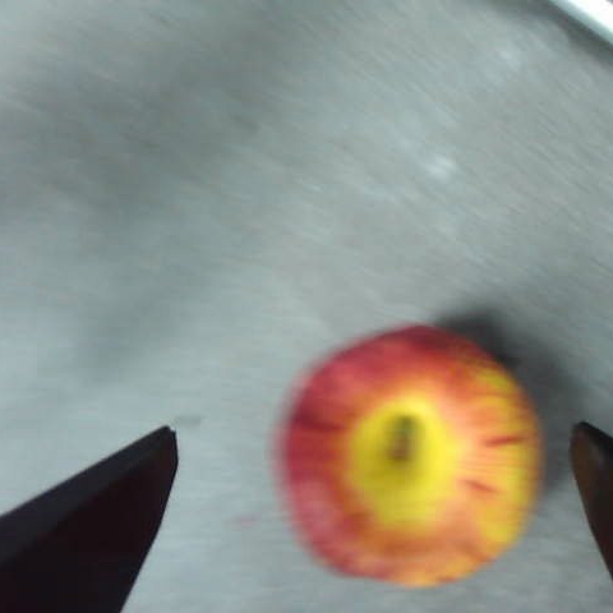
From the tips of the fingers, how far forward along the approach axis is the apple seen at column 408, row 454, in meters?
About 0.015 meters.
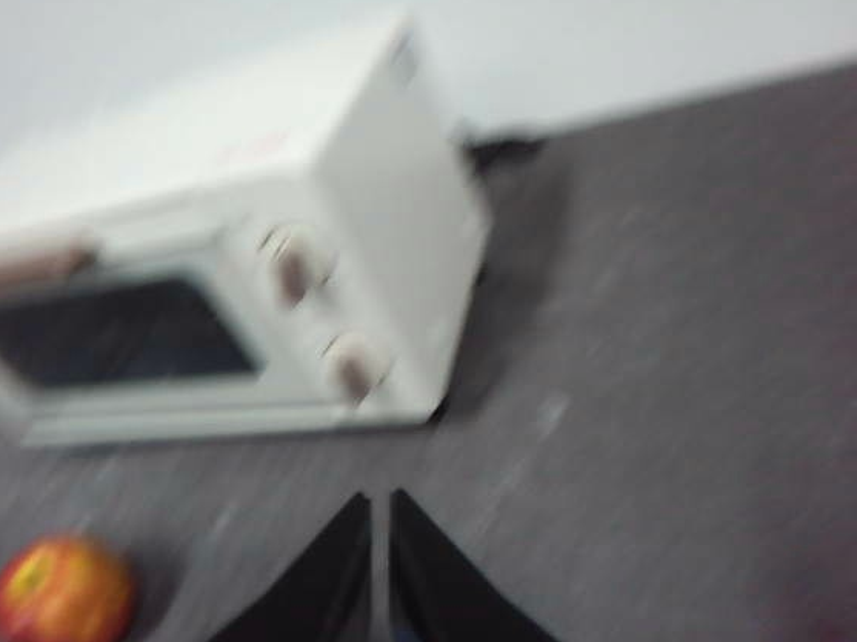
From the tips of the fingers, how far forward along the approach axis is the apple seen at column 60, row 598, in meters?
About 0.192 meters.
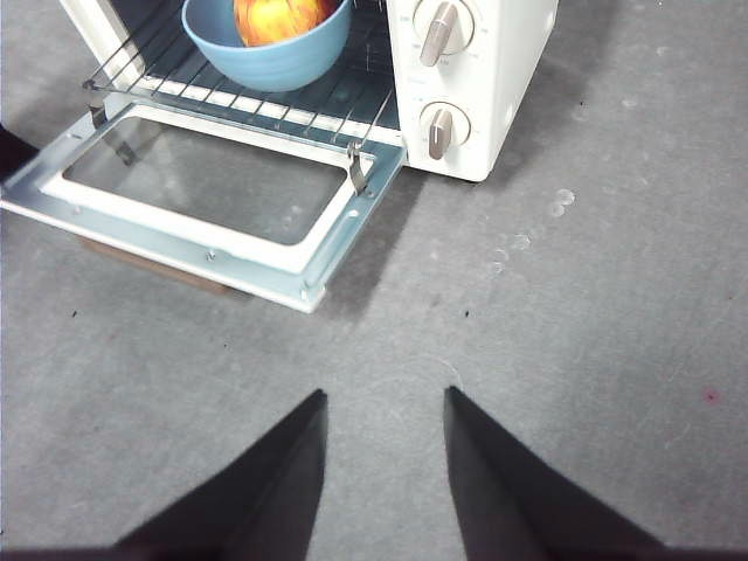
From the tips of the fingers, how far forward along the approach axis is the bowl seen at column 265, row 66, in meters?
About 0.268 meters.
